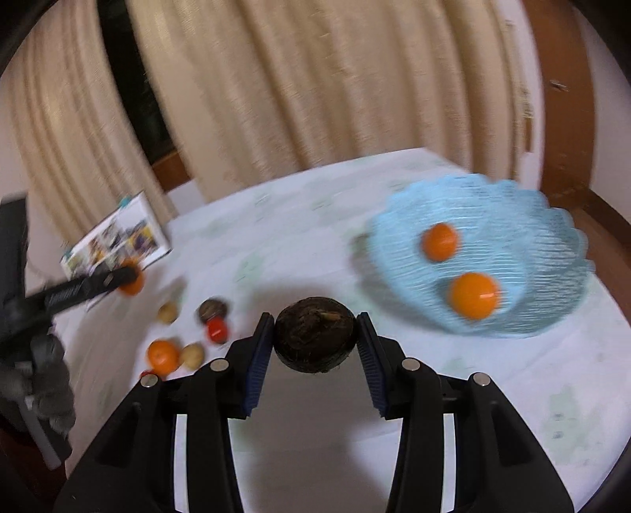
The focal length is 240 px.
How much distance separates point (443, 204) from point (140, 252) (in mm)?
548

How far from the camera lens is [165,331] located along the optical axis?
10.47 inches

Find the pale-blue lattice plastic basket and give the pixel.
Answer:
(552, 252)

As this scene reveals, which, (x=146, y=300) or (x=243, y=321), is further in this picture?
(x=146, y=300)

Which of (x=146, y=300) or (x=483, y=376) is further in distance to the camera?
(x=146, y=300)

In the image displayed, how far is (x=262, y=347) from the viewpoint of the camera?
3.67 inches

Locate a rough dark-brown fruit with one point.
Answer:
(314, 340)

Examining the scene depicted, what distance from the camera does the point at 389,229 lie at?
22.3 centimetres

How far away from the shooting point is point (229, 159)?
682 mm

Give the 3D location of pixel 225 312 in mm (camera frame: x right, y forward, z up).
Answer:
(-97, 252, -59)

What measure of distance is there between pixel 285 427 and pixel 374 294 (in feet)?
0.47

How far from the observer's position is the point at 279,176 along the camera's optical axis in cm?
75.9

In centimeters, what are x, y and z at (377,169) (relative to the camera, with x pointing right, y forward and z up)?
(12.9, 45.2, 17.9)

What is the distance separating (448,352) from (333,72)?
683mm

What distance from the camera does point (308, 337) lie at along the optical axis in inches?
4.17

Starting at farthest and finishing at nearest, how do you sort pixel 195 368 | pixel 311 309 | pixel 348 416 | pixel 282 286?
pixel 282 286 > pixel 195 368 > pixel 348 416 > pixel 311 309

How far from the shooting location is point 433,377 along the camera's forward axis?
0.07m

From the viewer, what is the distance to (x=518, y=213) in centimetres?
19.9

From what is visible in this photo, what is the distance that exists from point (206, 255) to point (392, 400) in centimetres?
38.2
